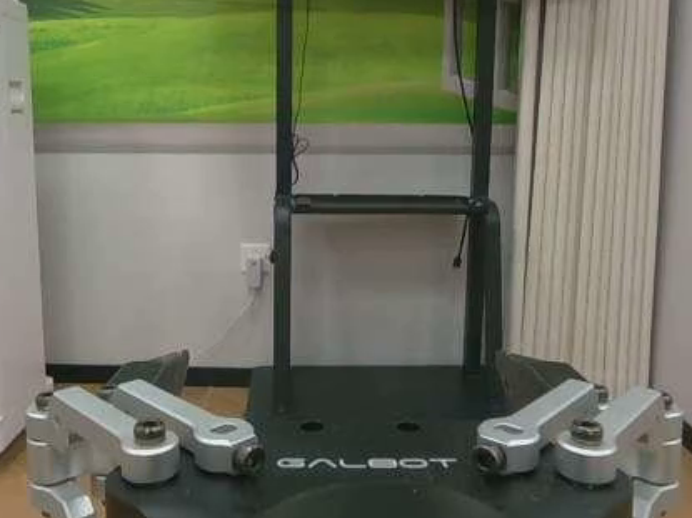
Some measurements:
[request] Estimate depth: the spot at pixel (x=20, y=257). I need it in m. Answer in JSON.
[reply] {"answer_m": 1.50}
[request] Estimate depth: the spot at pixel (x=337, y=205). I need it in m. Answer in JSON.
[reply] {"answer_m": 1.58}
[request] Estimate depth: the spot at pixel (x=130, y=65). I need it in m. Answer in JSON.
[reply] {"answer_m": 1.74}
